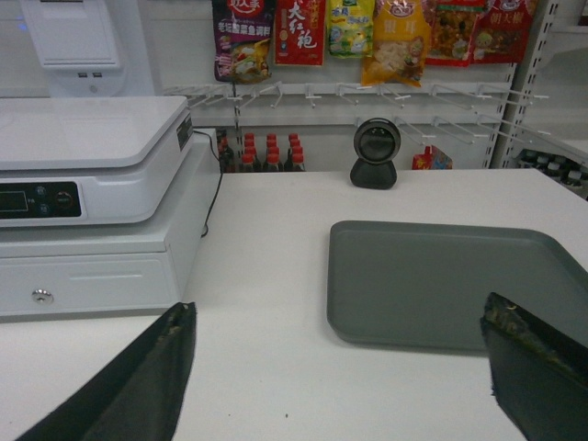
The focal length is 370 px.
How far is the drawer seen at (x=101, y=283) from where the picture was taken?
I'd say 40.0 cm.
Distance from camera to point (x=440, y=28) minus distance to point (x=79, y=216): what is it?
by 68.1 cm
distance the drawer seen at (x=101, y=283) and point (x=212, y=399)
My estimate is 17.6 cm.
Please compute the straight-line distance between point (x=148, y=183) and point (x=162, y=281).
10.8 cm or so.
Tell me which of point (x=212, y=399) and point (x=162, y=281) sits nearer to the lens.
Point (x=212, y=399), by the look of it.
